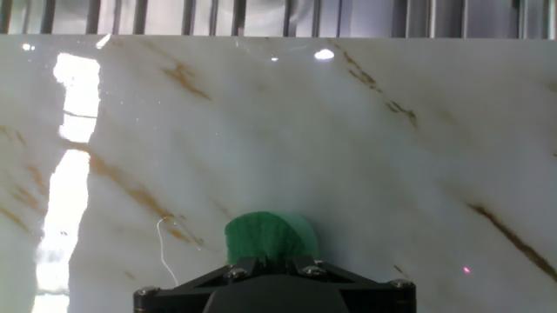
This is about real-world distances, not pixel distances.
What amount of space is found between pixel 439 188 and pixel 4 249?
1.089 ft

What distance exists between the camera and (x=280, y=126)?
288mm

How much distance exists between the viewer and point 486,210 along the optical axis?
26.5 centimetres

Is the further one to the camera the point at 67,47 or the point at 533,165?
the point at 67,47

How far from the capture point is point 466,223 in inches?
10.49

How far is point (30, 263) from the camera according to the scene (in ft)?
1.002

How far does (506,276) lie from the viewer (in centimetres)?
26.1

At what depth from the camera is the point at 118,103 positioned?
0.306 meters

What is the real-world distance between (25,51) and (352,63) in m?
0.261

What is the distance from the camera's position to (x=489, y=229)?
0.867 feet

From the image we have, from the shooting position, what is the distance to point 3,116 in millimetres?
318

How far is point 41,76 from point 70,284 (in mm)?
165

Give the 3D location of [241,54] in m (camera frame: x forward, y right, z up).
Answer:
(0.296, -0.030, 0.074)

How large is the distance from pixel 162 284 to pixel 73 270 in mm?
72

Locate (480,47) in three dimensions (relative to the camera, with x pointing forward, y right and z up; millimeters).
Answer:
(275, 139, 73)

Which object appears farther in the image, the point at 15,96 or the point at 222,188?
the point at 15,96

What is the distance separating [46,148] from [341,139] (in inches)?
9.05

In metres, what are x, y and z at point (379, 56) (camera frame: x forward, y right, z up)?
(0.283, 0.070, 0.070)

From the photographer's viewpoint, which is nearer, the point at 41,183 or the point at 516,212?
the point at 516,212

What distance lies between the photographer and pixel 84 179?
305 millimetres

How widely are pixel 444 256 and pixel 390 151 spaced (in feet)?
0.258
